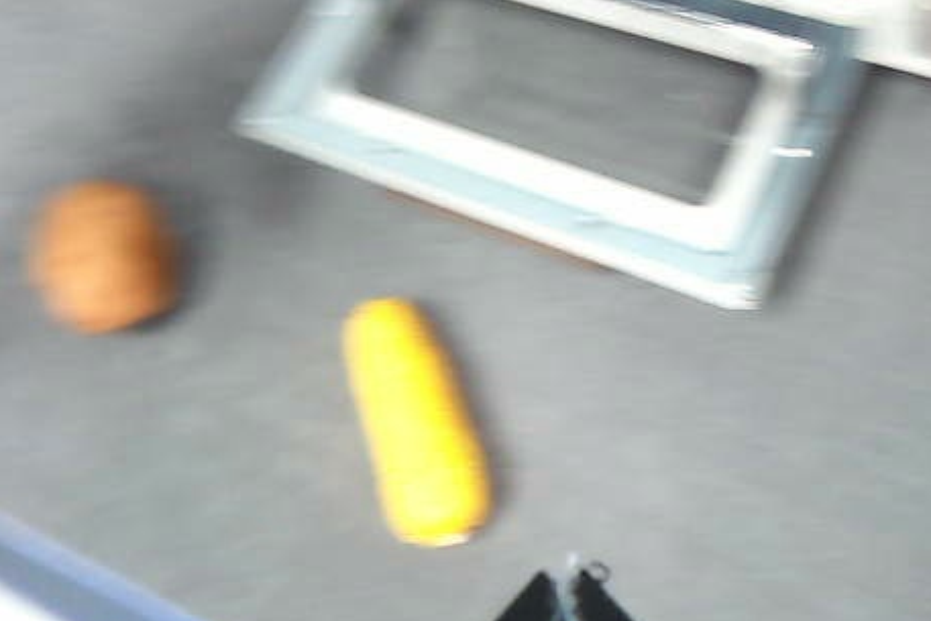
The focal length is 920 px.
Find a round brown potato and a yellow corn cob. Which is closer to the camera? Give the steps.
Round brown potato: at (104, 275), depth ≈ 48.1 cm
Yellow corn cob: at (430, 465), depth ≈ 43.0 cm
Comparison: 43.0 < 48.1
Answer: yellow corn cob
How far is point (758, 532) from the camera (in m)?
0.432
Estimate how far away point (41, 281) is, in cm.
54.8
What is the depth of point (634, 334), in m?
0.475
